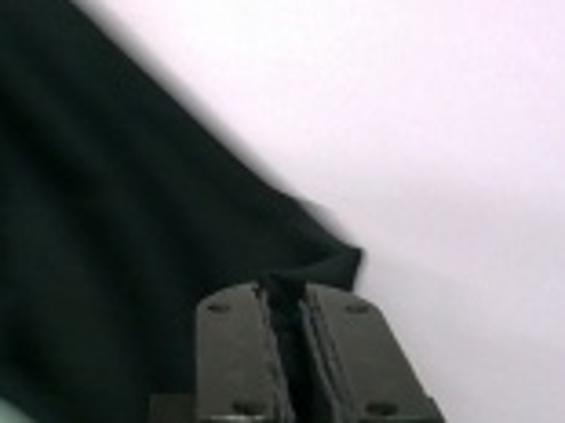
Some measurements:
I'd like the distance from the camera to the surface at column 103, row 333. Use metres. Approx. 0.149 m.
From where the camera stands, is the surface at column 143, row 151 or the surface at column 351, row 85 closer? The surface at column 143, row 151.
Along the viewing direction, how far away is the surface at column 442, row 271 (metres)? Approx. 0.171 m.
